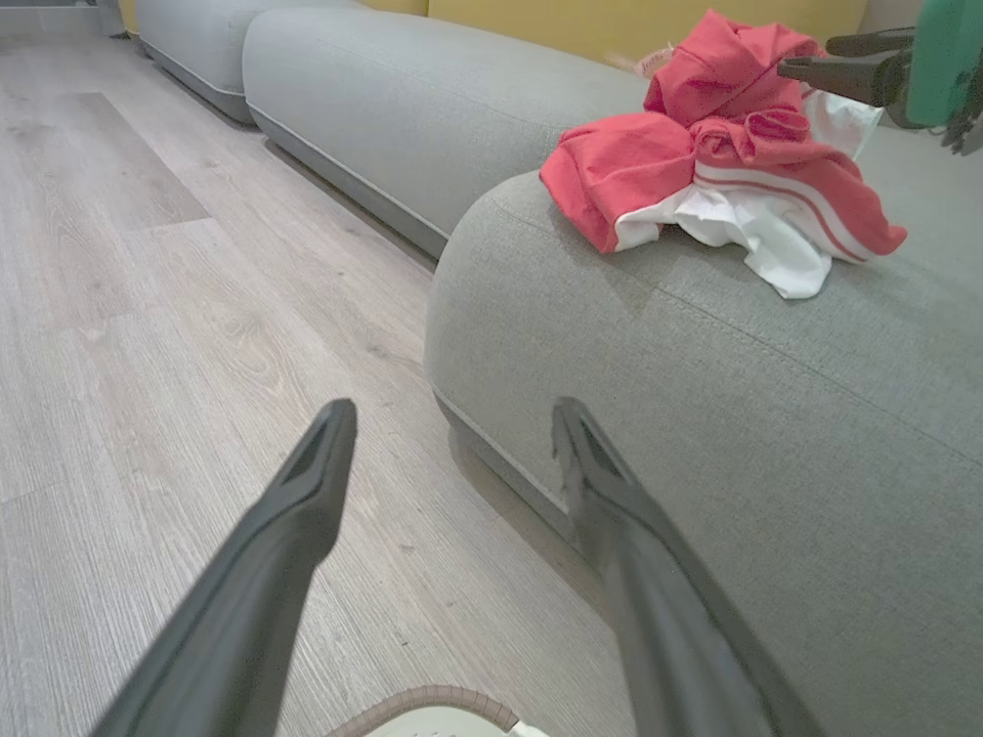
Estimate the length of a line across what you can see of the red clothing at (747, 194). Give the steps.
Real size ≈ 20.7 cm
Endpoints: (650, 77), (822, 283)
Size in the image = √((822 - 650)² + (283 - 77)²) = 268 px
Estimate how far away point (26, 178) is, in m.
1.157
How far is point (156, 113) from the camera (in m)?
1.649
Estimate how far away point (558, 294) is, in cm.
41.1
